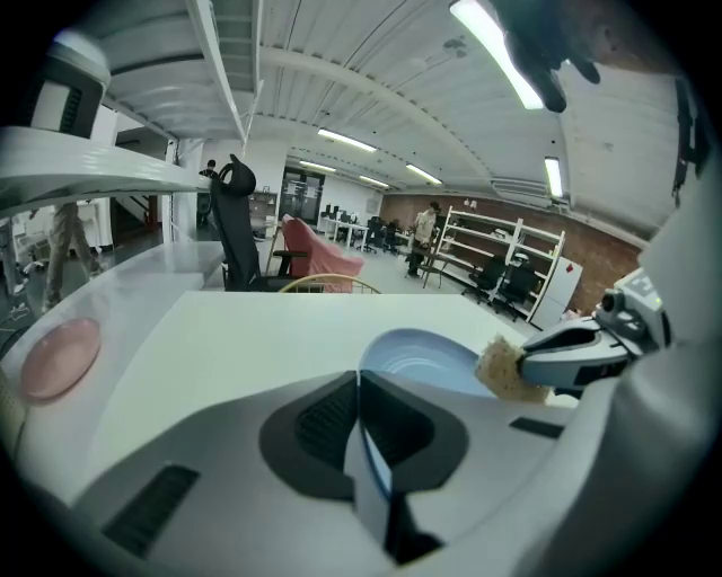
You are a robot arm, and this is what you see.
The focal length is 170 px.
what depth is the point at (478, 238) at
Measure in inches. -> 157.3 in
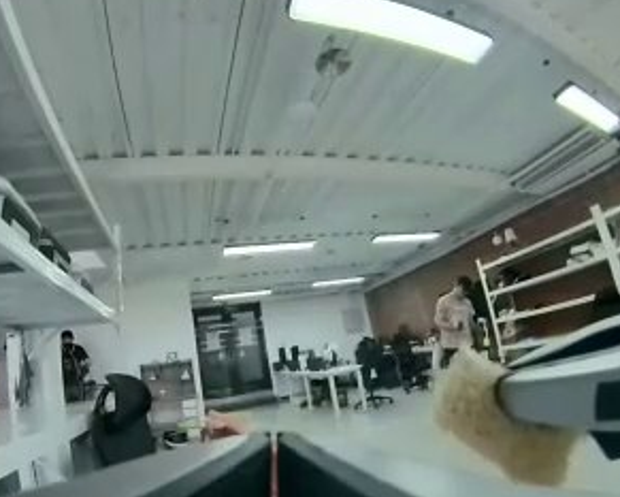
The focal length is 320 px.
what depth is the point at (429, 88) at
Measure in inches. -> 96.5 in
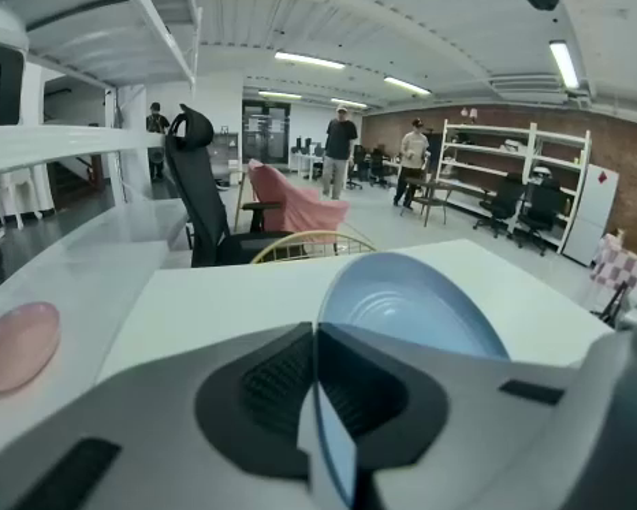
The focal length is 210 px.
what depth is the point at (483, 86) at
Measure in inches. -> 108.4 in
